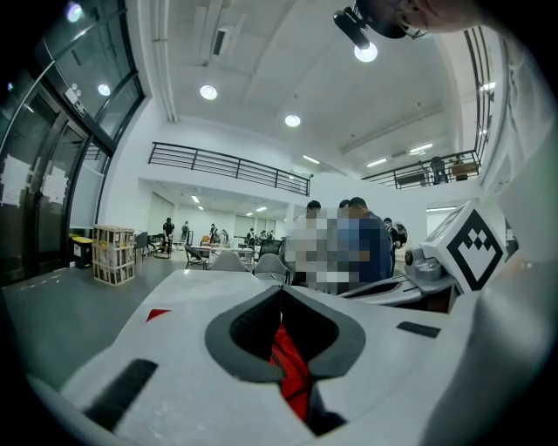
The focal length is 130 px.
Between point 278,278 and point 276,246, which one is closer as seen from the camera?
point 278,278

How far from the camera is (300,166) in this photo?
17.417 ft

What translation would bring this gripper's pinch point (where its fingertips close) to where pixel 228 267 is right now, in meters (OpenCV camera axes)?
(-0.617, 0.501, 1.381)

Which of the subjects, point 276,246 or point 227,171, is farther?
point 227,171

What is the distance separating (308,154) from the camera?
5.25 meters

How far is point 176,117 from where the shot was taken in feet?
9.77

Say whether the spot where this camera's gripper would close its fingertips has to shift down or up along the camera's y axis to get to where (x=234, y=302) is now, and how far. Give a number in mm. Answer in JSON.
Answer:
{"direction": "down", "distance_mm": 341}

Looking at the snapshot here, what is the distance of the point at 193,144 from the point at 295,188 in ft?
12.82

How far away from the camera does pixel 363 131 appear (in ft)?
12.90

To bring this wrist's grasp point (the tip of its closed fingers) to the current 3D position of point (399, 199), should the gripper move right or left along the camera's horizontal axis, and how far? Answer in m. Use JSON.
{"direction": "right", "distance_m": 2.761}

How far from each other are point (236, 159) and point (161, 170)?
7.873ft

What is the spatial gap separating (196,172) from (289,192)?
3.28 meters

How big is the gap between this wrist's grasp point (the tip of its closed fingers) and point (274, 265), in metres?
1.79

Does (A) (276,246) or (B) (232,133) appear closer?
(A) (276,246)

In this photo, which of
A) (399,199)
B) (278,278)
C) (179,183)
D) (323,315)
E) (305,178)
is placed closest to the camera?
(323,315)

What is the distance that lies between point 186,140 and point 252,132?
2.35m

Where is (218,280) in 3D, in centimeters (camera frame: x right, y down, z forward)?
(-42.2, 40.9, 82.3)

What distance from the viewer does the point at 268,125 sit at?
4.11 meters

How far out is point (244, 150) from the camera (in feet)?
13.84

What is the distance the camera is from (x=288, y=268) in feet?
5.79

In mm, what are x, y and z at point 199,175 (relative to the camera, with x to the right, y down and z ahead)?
(-2432, -1425, 3530)

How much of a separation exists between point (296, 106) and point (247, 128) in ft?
6.22

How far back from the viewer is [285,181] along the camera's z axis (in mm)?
4879

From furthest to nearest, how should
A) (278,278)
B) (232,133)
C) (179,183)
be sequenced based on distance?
(232,133)
(179,183)
(278,278)

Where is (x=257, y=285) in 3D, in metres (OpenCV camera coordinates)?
(-0.150, 0.440, 0.859)

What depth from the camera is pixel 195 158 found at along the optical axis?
3.47m

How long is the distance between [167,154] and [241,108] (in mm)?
2737
